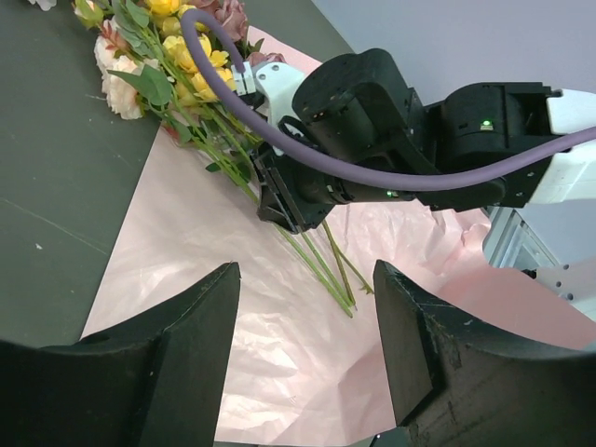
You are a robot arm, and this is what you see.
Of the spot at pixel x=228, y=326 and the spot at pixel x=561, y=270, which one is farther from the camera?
the spot at pixel x=561, y=270
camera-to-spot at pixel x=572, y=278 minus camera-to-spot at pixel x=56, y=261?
2.2 inches
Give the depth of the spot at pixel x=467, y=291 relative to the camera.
20.1 inches
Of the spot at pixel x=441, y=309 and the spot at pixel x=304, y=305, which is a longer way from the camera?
the spot at pixel x=304, y=305
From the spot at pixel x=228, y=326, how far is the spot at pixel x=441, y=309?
2.9 inches
